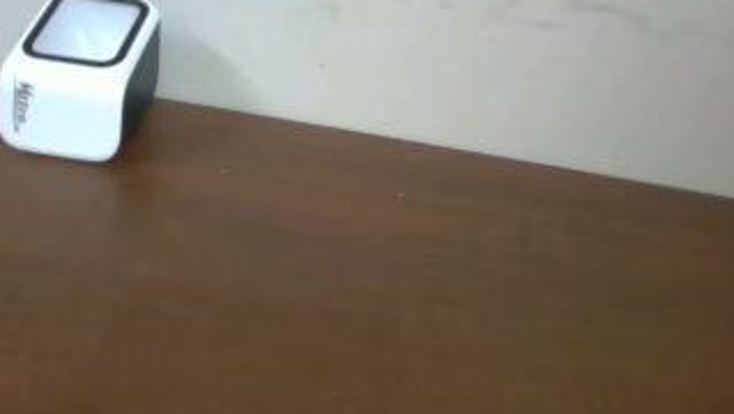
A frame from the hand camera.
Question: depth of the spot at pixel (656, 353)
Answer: about 42.5 cm

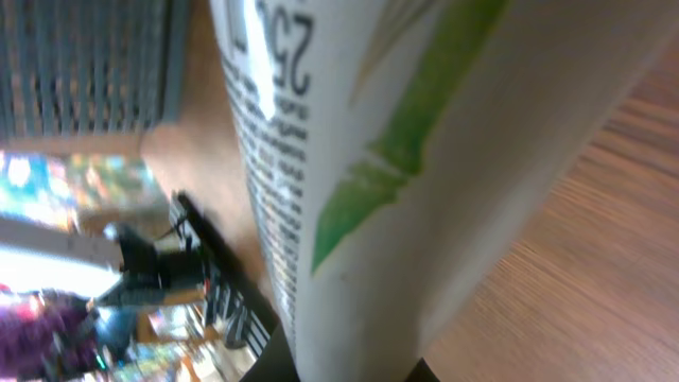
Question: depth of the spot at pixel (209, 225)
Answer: about 60.0 cm

